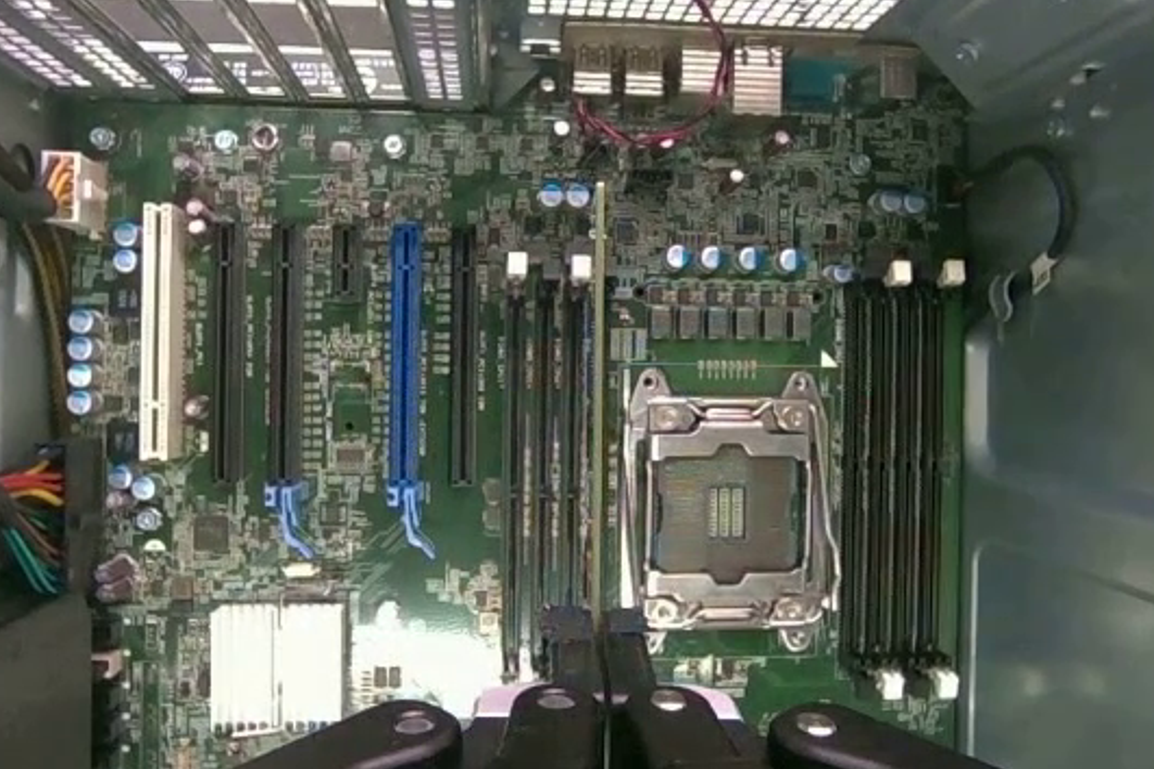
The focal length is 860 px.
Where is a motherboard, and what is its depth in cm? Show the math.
Position in the image: (427, 379)
Endpoints: (106, 455), (960, 434)
Span in pixels = sqrt((960 - 106)**2 + (455 - 434)**2) = 854 px
Real span ~ 30.7 cm
Distance from the camera = focal length * real span / span in pixels = 860 * 30.7 / 854 = 30.9 cm
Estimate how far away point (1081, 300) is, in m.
0.26
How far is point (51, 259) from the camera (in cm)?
28.4
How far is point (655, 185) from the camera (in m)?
0.31
